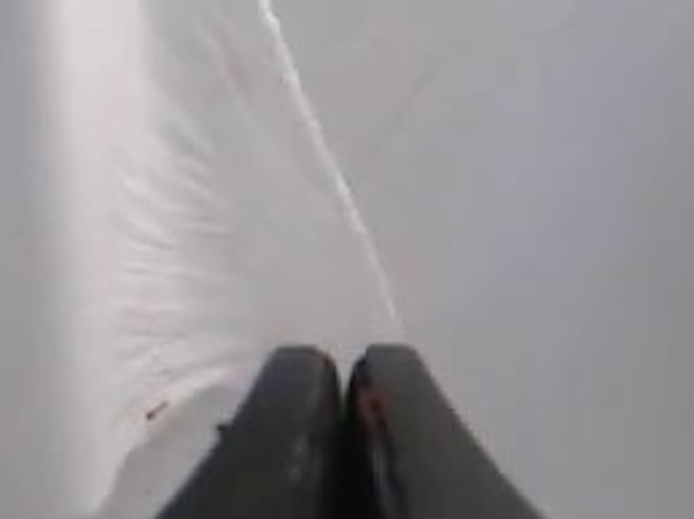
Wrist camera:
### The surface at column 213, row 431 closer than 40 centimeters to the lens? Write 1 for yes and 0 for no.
0

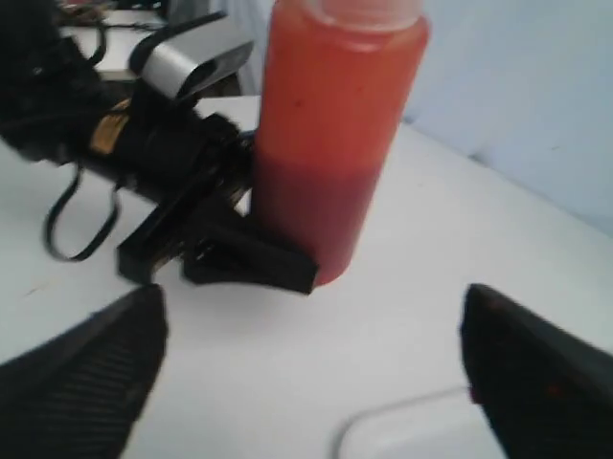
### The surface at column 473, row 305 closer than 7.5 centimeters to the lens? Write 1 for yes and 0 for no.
0

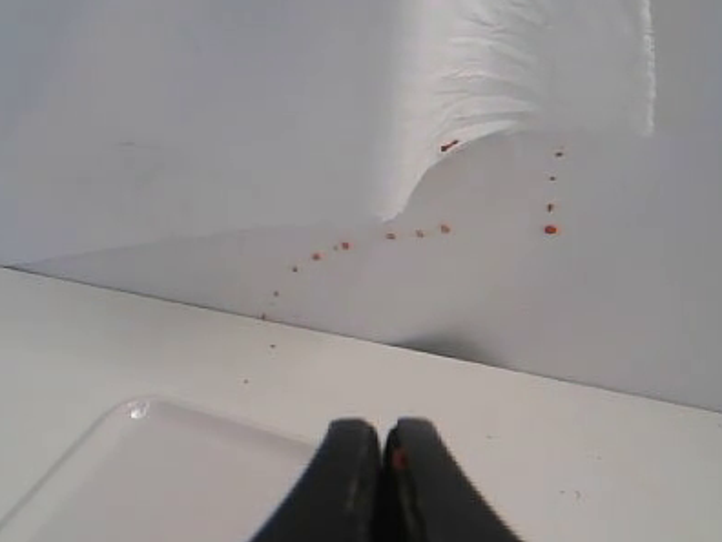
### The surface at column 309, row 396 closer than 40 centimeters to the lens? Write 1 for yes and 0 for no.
0

